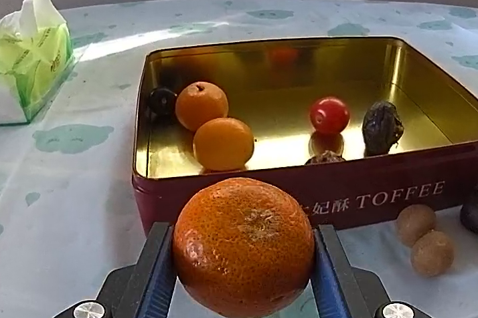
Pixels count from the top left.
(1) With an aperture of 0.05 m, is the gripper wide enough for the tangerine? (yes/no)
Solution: Yes.
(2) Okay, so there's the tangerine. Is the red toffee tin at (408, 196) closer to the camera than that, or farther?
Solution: Farther.
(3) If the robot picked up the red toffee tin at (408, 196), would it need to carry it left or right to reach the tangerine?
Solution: Left.
